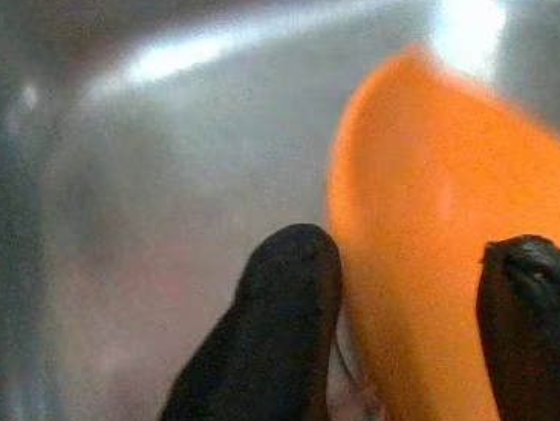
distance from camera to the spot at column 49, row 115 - 10.8 in
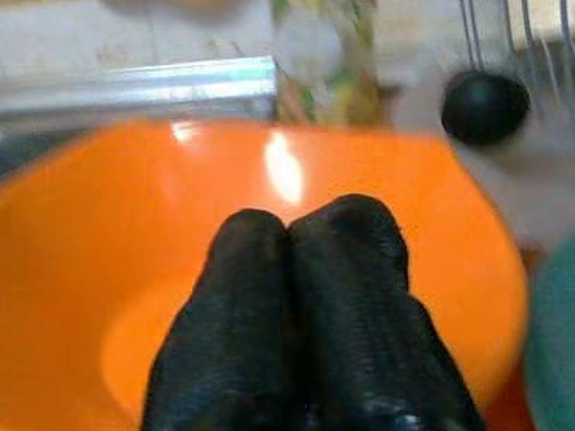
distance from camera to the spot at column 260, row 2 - 21.4 in
